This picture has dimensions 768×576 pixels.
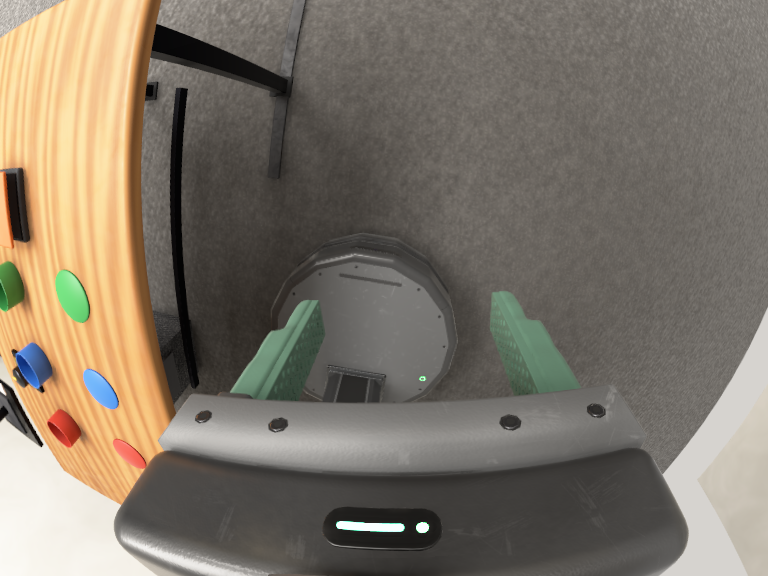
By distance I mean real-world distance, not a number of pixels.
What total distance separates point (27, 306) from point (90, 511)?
1452mm

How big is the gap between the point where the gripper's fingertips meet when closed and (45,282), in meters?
0.65

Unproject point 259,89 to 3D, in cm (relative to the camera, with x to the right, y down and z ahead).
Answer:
(-39.6, -63.1, 92.0)

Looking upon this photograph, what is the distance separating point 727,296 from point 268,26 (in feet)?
7.38

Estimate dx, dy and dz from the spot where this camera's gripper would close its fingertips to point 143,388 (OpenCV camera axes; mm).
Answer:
(-414, 156, 300)

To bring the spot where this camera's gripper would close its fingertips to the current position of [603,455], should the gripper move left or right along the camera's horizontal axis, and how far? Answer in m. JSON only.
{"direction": "right", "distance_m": 0.032}

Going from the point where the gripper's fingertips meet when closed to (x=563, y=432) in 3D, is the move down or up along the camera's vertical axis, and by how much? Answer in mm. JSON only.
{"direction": "down", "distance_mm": 17}

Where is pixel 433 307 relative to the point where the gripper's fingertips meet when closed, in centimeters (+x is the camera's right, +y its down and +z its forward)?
(12.2, 4.0, 75.1)

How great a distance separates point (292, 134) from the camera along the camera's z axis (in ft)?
3.21

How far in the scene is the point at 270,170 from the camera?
1017 millimetres

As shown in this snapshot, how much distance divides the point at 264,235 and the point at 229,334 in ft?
1.52

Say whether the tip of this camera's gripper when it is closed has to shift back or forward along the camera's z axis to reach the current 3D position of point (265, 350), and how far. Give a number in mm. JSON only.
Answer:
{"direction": "back", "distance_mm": 40}

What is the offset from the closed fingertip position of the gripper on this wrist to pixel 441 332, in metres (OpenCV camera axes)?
(0.150, 0.111, 0.781)

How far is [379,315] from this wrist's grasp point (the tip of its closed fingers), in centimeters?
77.3

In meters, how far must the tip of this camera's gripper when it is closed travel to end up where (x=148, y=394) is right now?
0.54

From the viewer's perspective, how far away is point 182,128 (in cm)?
83.5

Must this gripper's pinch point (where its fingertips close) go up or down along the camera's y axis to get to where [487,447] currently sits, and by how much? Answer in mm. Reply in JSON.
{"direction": "down", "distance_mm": 18}

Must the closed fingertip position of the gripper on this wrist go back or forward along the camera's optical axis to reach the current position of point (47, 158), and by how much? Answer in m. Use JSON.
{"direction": "forward", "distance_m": 0.147}

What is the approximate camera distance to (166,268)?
1193mm

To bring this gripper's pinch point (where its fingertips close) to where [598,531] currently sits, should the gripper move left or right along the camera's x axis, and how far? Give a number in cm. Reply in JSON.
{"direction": "right", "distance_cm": 2.4}
